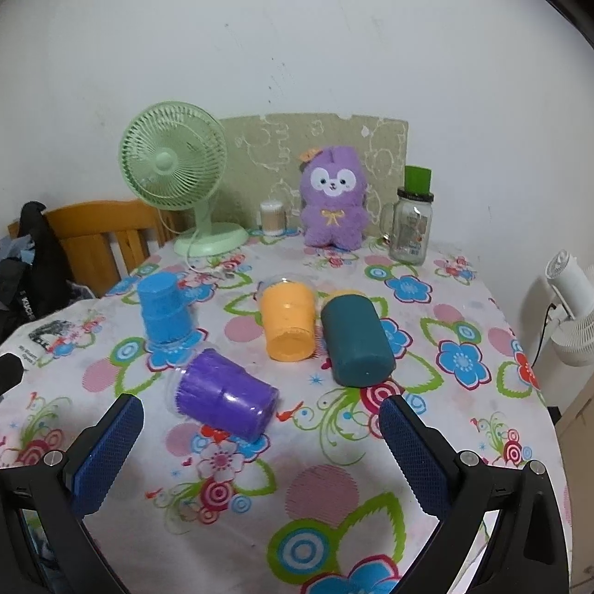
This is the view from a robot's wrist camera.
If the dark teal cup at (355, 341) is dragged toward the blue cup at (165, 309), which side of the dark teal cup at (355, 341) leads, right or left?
left

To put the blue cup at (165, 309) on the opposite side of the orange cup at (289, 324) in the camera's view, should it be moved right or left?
right

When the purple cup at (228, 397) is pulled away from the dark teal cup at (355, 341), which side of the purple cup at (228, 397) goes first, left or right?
left

